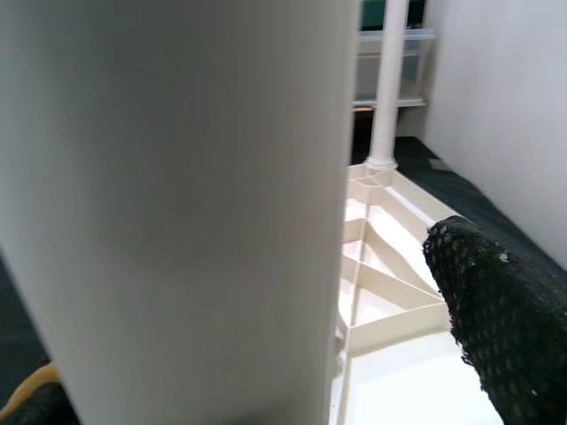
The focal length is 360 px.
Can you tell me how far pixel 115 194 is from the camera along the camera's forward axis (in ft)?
0.16

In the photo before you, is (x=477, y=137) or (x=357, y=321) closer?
(x=357, y=321)

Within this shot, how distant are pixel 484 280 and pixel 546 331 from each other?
0.047 ft

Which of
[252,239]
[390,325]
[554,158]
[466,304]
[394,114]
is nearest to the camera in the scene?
[252,239]

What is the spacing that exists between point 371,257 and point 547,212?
0.24m

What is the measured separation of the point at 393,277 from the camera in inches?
14.31

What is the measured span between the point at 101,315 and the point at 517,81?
57.9 centimetres

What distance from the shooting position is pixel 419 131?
774mm

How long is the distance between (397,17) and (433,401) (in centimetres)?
46.6

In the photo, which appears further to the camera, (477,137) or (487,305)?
(477,137)

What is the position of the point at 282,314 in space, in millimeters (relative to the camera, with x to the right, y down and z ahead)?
(-1, 18, 60)

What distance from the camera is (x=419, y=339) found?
0.31 metres

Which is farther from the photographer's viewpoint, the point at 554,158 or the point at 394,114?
the point at 394,114

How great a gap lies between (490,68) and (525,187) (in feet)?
0.62

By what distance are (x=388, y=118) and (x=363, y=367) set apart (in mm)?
392

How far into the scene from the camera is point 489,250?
0.08 meters

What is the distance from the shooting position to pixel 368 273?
1.234 ft

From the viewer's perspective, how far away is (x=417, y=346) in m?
0.31

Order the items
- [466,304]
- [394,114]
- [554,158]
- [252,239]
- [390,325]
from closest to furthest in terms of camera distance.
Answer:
[252,239]
[466,304]
[390,325]
[554,158]
[394,114]

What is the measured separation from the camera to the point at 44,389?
0.06 m

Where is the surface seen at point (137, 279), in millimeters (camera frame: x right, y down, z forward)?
(-23, 10, 54)

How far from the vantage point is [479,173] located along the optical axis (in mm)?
580

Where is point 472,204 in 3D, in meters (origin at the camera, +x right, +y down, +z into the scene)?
(0.272, -0.010, 0.533)
